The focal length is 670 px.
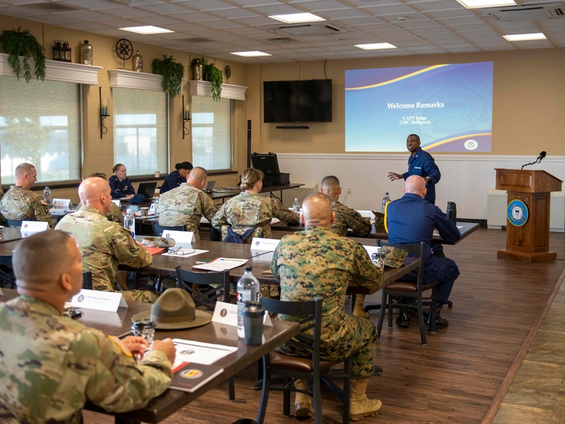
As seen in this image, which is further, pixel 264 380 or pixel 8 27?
pixel 8 27

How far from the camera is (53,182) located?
382 inches

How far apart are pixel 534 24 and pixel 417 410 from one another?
716 centimetres

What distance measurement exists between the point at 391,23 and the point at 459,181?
410 centimetres

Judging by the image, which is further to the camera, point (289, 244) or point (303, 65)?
point (303, 65)

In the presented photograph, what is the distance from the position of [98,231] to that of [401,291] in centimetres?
244

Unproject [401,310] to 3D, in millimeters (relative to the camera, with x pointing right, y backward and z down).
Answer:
(1032, -5722, 847)

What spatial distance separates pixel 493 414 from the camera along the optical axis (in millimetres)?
3749

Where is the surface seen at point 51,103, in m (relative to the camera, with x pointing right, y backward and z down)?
(-3.31, -9.64, -1.55)

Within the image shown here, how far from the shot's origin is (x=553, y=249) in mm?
9488

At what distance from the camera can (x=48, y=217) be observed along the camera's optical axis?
21.5 ft

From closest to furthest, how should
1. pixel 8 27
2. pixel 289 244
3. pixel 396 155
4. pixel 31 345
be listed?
1. pixel 31 345
2. pixel 289 244
3. pixel 8 27
4. pixel 396 155

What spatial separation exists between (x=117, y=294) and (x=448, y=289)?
11.2 ft

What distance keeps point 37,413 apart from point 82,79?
28.0 ft

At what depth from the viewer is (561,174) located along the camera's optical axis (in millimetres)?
11554

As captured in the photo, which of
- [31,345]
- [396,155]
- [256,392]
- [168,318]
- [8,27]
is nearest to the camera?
[31,345]

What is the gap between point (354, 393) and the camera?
3.75 meters

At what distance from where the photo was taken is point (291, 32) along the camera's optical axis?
32.7 feet

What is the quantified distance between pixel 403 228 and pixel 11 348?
401cm

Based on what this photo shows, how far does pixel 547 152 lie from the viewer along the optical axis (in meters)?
11.7

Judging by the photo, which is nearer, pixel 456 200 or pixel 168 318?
pixel 168 318

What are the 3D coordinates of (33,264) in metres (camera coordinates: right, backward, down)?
(-0.69, -1.88, 0.15)

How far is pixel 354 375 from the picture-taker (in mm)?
3693
